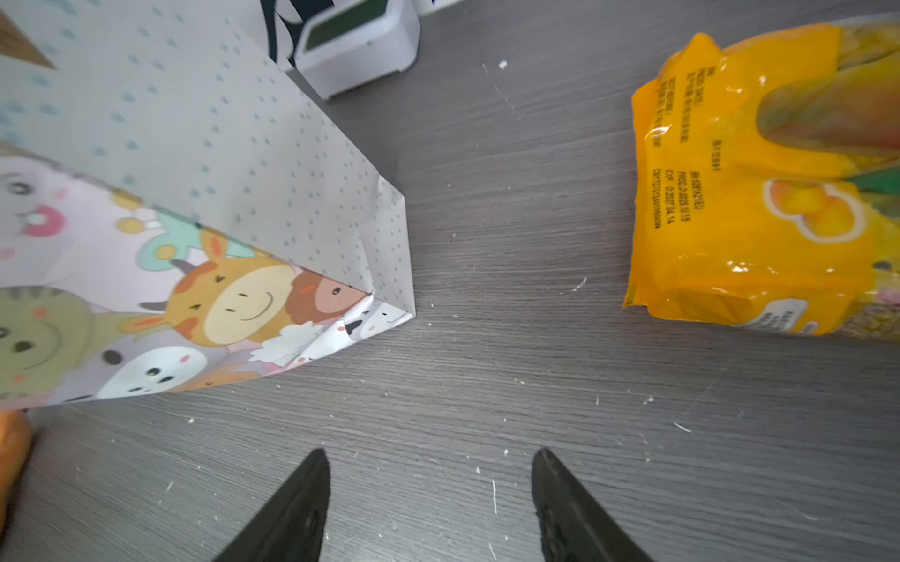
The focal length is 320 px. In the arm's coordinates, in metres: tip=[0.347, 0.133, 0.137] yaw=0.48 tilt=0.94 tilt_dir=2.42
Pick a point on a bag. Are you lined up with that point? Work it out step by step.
Bag: at (767, 122)
Spot straight below the gripper: (515, 439)
Offset right in the picture ≈ 0.139 m
Offset up in the picture ≈ 0.129 m
Picture right, in the arm's axes = (cos(yaw), sin(yaw)) = (cos(0.48), sin(0.48)) = (0.887, 0.462)
Picture up, in the arm's axes = (-sin(yaw), cos(yaw)) = (-0.462, 0.887)
Move = offset right × picture right + offset up × picture up = 0.139 × (0.887, 0.462) + 0.129 × (-0.462, 0.887) = (0.064, 0.179) m
Target = tip + move = (0.347, 0.133) + (0.064, 0.179) = (0.411, 0.312) m
Length of the move = √(0.064² + 0.179²) = 0.190 m
Lined up (within 0.02 m)? 0.190 ≥ 0.02, so no
